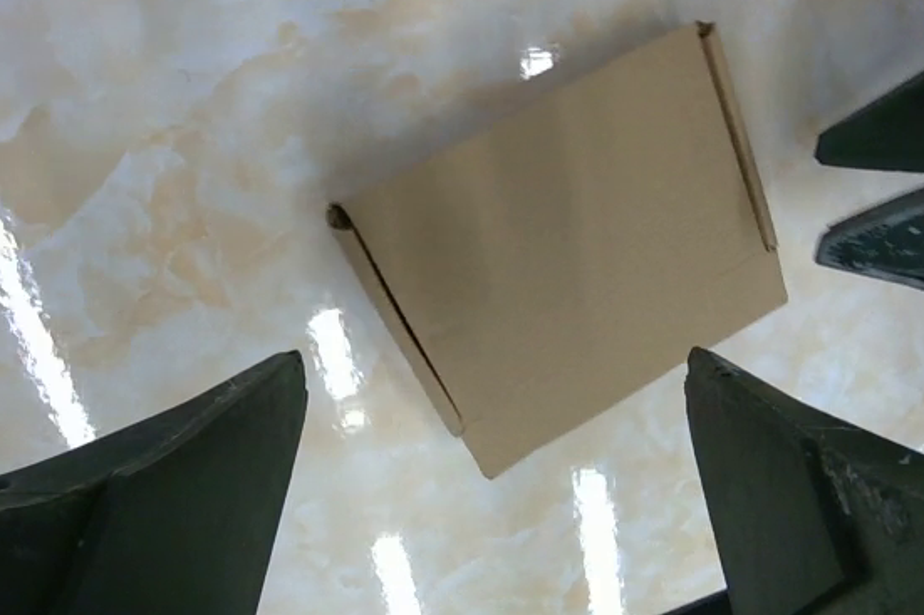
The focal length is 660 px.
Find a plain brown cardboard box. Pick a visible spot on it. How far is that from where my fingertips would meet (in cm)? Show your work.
Where the fingertips would meet: pixel (492, 368), depth ≈ 14.9 cm
Plain brown cardboard box: pixel (544, 267), depth ≈ 20.6 cm
Ahead = object depth − fingertip depth = 20.6 − 14.9 = 5.7 cm
Right of the fingertips ≈ 1.7 cm
Down from the fingertips ≈ -2.4 cm
Distance = √(ahead² + right² + down²) = √(5.7² + 1.7² + (-2.4)²) = 6.4 cm
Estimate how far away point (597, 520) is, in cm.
27.6
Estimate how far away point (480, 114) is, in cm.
21.4
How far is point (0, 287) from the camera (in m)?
0.19
